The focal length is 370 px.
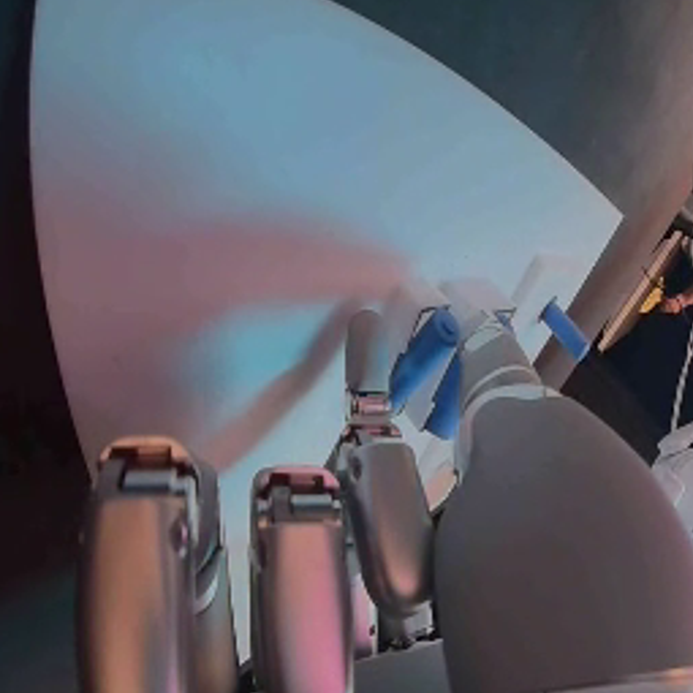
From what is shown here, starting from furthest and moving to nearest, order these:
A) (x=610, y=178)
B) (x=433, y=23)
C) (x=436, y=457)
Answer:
(x=436, y=457), (x=610, y=178), (x=433, y=23)

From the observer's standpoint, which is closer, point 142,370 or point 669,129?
point 142,370

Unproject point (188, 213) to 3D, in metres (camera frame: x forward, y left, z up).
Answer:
(0.078, 0.035, 0.024)

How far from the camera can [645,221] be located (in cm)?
35.4

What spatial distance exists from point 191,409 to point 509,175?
13.8cm

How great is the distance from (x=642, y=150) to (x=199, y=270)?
319 mm

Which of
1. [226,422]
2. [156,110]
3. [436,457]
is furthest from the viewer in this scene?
[436,457]

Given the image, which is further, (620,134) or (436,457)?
(436,457)

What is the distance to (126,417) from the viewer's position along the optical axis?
0.306ft

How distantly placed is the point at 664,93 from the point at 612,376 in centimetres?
251.1

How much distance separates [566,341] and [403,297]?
17.0 cm

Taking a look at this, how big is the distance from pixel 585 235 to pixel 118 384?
0.955 ft

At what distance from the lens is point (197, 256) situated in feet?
0.279

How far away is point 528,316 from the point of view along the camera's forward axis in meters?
0.234

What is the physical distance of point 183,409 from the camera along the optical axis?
0.106 m

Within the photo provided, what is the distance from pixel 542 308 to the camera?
24.5 cm

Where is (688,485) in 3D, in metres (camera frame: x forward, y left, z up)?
(0.240, -0.332, -0.097)

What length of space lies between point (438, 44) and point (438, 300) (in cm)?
7.7

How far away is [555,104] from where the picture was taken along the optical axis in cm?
13.1

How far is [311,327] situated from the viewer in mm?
124

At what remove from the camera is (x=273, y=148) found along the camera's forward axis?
82mm

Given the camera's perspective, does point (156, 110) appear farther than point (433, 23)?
No

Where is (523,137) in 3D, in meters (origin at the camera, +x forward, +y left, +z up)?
(0.131, -0.067, 0.071)
